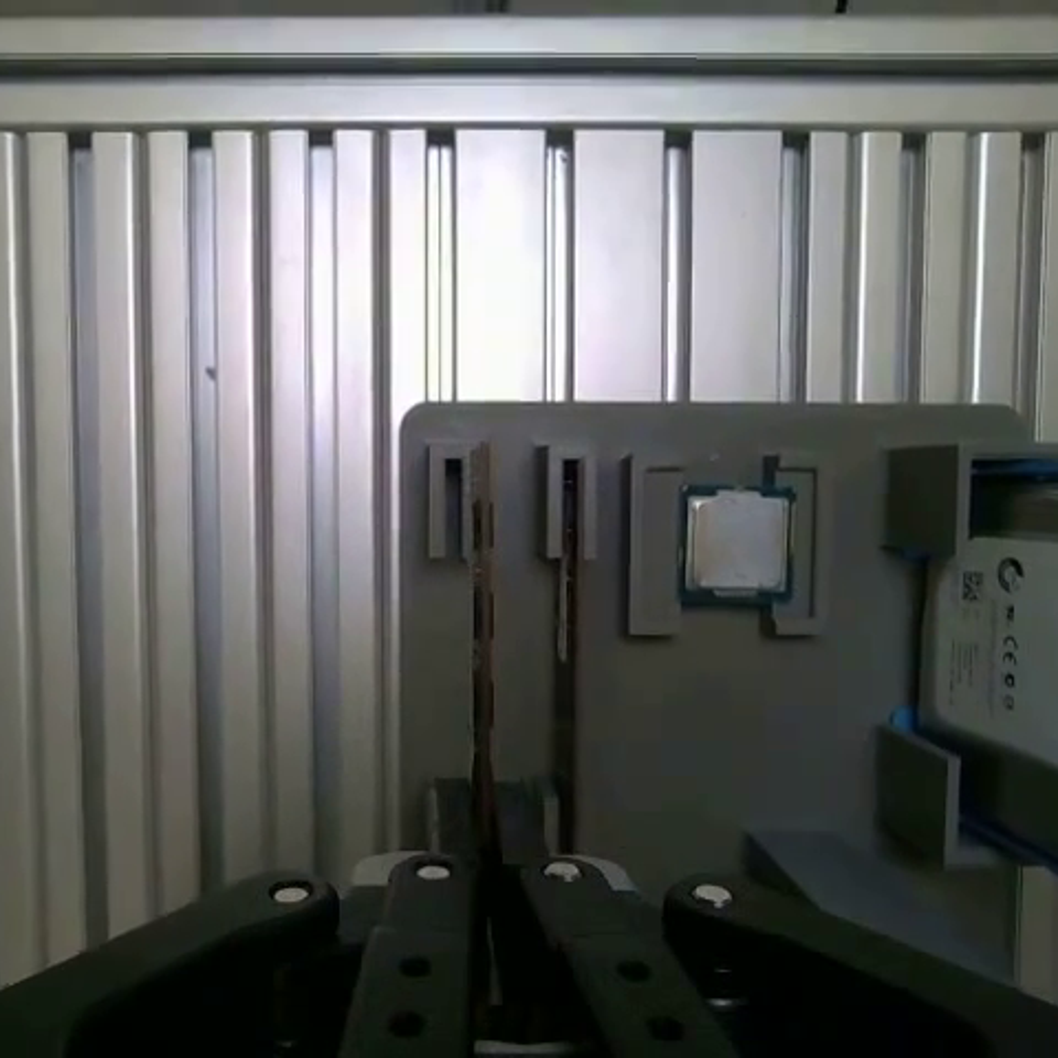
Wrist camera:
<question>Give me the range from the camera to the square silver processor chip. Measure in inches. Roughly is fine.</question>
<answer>11</answer>
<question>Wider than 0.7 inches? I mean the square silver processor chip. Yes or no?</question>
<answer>yes</answer>
